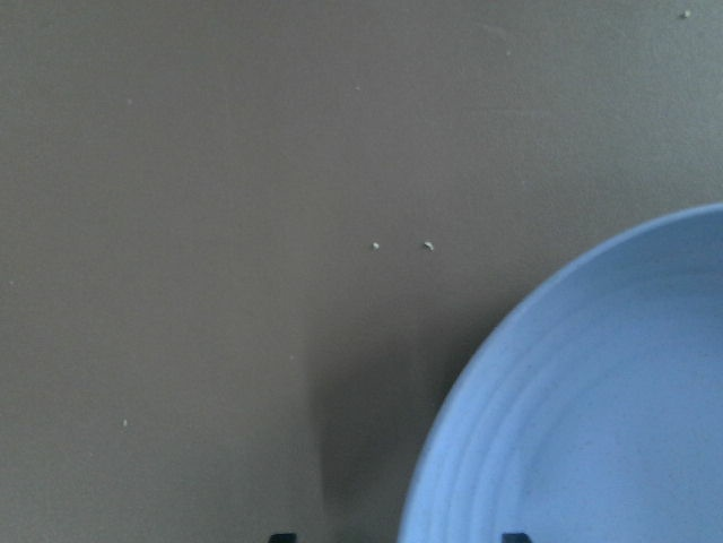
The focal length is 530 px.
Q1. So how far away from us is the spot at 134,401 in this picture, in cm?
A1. About 16.4cm.

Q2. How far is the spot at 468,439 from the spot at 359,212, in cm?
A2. About 8.0cm.

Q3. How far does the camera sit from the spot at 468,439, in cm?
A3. About 16.5cm.

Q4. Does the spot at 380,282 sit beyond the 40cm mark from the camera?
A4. No.

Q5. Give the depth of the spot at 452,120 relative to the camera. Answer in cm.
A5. About 17.5cm.

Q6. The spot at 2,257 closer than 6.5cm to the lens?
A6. No.

